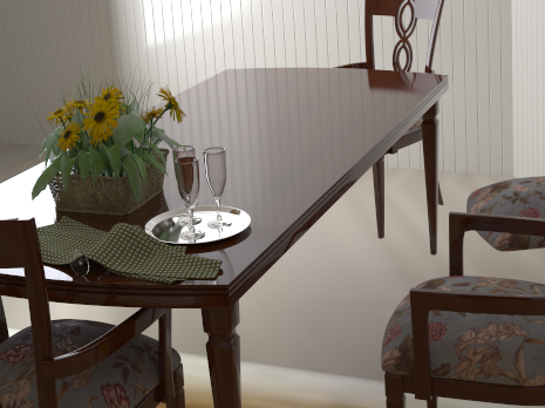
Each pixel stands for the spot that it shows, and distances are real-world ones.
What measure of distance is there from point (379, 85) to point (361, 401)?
34.9 inches

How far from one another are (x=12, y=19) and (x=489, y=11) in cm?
247

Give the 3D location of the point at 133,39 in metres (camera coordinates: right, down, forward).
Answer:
(-0.69, -0.81, 5.06)

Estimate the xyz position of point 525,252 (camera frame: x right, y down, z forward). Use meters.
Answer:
(0.90, 0.17, 3.73)

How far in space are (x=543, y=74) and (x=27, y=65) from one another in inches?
106

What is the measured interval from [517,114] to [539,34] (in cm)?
45

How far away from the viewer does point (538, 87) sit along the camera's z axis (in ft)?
13.6

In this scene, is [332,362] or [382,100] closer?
[382,100]

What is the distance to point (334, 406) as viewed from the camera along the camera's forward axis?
2842mm

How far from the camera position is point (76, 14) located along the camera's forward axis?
16.8ft

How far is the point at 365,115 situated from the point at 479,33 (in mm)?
1878

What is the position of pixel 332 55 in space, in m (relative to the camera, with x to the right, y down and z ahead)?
(0.27, -0.68, 4.68)

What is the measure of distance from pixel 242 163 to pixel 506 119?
239cm

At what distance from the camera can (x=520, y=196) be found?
2505 millimetres

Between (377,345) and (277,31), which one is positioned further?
(277,31)

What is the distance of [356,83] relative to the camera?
120 inches

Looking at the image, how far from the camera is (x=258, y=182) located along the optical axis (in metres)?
2.22

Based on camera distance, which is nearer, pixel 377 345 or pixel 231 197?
pixel 231 197

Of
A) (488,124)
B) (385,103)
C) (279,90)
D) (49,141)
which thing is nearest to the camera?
(49,141)

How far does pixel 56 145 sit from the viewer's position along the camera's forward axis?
2131mm

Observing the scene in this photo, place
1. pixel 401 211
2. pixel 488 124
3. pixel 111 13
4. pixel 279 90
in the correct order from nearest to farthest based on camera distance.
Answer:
1. pixel 279 90
2. pixel 401 211
3. pixel 488 124
4. pixel 111 13

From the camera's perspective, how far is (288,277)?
12.0 feet

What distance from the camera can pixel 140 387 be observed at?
1893 mm
